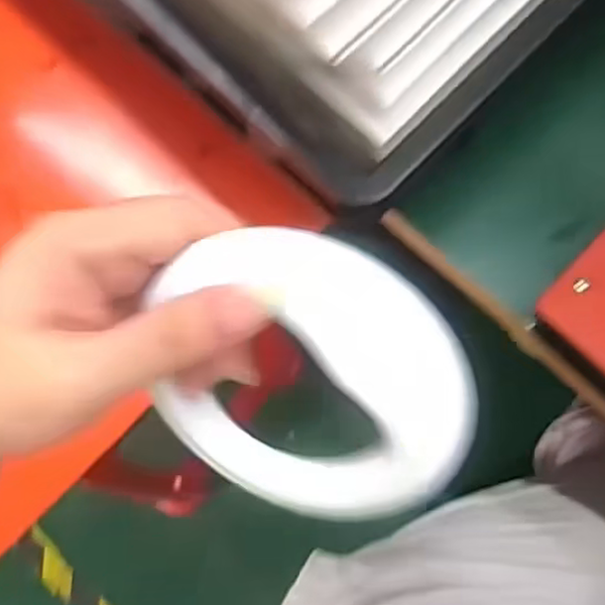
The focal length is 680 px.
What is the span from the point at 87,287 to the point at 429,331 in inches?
4.65

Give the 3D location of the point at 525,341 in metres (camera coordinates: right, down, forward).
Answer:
(0.134, 0.025, 0.386)

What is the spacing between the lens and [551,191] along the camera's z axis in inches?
16.19

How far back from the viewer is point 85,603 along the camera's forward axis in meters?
1.123

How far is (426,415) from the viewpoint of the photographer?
0.808 feet

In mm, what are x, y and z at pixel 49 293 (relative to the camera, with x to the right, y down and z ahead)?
(-81, -1, 237)

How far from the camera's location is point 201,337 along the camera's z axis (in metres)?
0.234

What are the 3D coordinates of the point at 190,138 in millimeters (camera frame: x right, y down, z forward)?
(-88, -132, 603)

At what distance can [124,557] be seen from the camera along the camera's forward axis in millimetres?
1102

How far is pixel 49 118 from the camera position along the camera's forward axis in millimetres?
629

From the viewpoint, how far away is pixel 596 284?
335mm

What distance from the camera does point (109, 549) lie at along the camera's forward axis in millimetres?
1102

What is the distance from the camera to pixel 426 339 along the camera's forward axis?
23.5 centimetres
